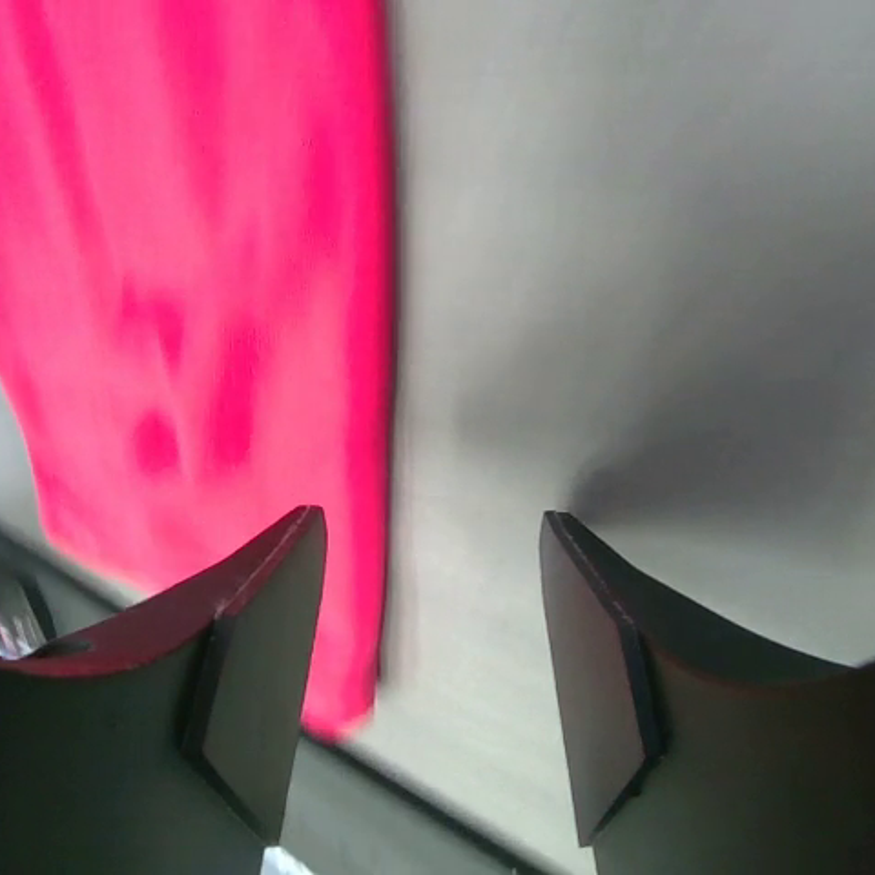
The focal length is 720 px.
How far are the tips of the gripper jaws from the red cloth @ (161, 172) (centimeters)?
10.8 centimeters
